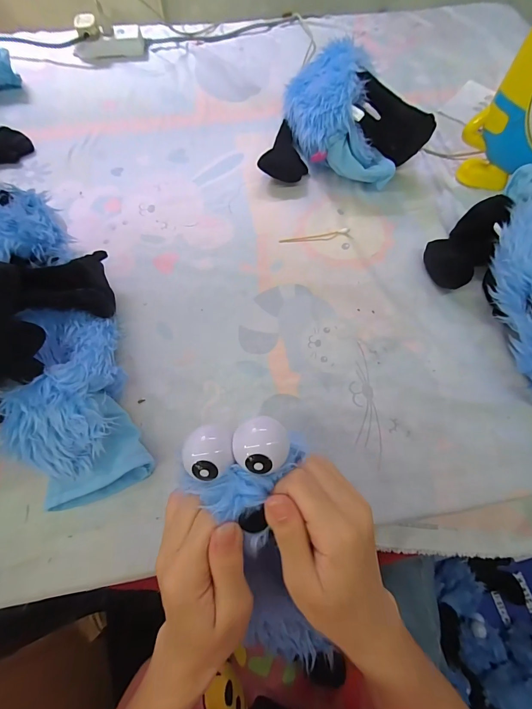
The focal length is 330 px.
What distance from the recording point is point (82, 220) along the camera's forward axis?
0.453m

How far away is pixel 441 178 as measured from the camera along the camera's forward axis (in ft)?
1.610

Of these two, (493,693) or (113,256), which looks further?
(493,693)

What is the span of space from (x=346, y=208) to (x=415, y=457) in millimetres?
337

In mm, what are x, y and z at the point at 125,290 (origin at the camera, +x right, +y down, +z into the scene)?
(-175, -80, 407)

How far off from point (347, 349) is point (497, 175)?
0.372 metres

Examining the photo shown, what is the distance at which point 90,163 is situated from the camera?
51.1cm

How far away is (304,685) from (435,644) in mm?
164

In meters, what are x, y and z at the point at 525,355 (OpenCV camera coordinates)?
(0.268, 0.001, 0.339)

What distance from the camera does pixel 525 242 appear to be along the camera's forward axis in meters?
0.340

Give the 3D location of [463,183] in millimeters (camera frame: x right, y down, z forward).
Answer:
(299, -259, 497)

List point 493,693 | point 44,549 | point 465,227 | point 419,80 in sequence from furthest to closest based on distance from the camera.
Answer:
point 493,693 > point 419,80 > point 465,227 > point 44,549

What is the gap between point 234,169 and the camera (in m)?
0.502

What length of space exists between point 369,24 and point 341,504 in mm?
974

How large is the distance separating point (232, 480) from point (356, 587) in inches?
3.53

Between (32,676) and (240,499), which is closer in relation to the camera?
(240,499)

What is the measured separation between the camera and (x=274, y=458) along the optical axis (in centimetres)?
20.2

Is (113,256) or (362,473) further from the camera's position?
(113,256)

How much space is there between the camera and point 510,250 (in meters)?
0.344

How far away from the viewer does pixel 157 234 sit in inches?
17.62

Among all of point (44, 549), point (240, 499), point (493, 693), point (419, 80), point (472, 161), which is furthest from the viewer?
point (493, 693)

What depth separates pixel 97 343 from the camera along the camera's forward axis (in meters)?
0.306

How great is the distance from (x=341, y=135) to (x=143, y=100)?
1.271 feet
